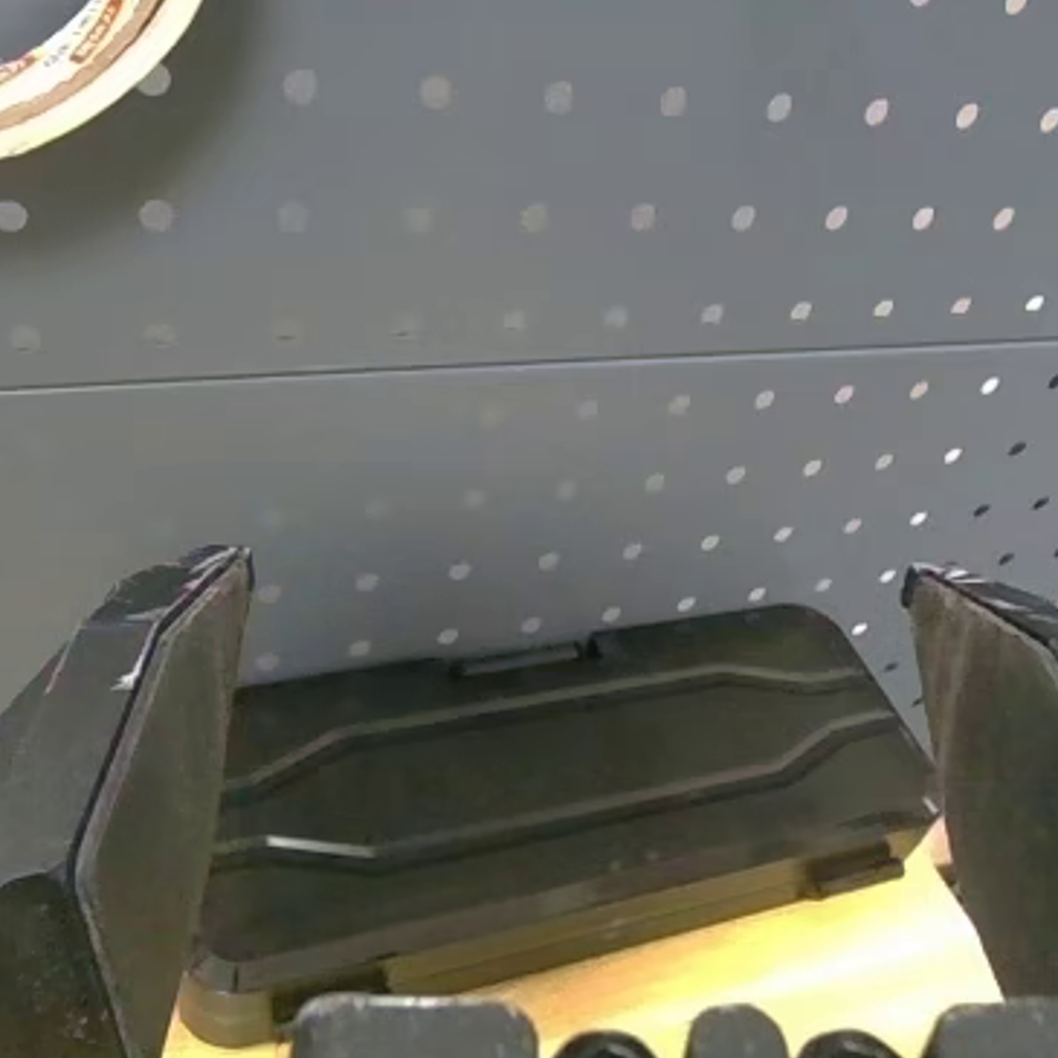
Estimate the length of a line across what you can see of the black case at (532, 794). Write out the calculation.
Real span ~ 7.7 cm
Opposite edges: (498, 659), (573, 957)
Apparent span = sqrt((573 - 498)**2 + (957 - 659)**2) = 307 px
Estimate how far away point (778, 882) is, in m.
0.281
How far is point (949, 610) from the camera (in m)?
0.118
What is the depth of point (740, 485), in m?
0.298
